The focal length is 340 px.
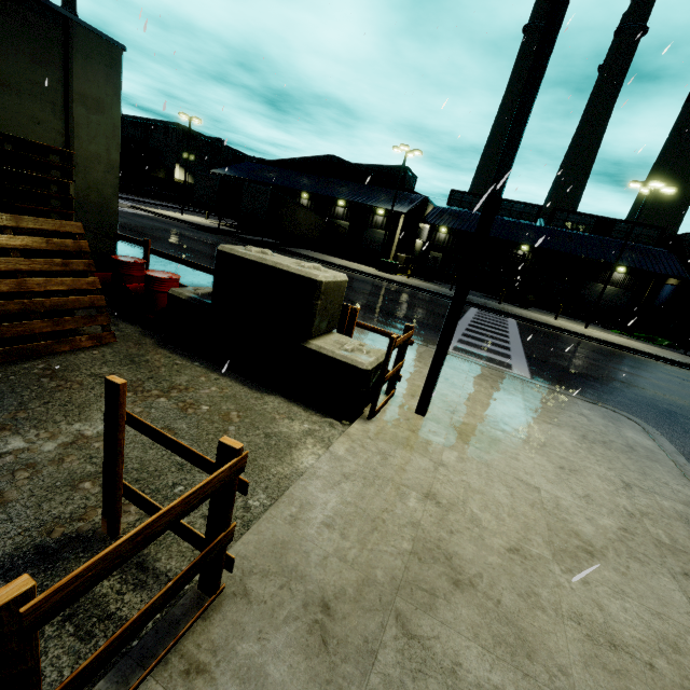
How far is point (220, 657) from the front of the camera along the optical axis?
79.6 inches

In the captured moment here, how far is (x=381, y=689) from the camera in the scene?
2.06m

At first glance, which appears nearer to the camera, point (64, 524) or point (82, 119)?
point (64, 524)

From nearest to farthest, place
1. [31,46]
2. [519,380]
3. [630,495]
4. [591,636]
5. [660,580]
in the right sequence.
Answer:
[591,636]
[660,580]
[630,495]
[31,46]
[519,380]

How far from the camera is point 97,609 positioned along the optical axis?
222 centimetres

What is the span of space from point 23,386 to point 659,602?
709 cm

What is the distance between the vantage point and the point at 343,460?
13.2ft

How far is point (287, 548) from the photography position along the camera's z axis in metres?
2.79

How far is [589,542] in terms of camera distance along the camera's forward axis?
369 cm

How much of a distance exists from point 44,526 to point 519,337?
56.9 feet

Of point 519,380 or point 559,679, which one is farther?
point 519,380

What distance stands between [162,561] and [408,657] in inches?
73.7

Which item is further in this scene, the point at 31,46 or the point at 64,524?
the point at 31,46

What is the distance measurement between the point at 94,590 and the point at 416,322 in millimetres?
12814

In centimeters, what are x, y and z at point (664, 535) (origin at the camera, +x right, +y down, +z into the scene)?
(382, 227, 412)

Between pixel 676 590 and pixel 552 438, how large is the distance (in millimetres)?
2756

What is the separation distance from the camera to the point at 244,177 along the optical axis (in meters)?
38.4

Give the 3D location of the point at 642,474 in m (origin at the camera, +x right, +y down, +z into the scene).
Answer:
(4.70, 2.05, 5.46)

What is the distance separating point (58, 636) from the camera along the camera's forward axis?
6.73 ft

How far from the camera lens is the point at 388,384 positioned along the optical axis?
19.6 feet

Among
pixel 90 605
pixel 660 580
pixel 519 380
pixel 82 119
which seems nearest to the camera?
pixel 90 605

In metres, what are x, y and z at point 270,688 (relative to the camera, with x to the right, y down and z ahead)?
(-0.42, 1.93, 1.94)

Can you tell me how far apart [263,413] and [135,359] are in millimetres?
2362
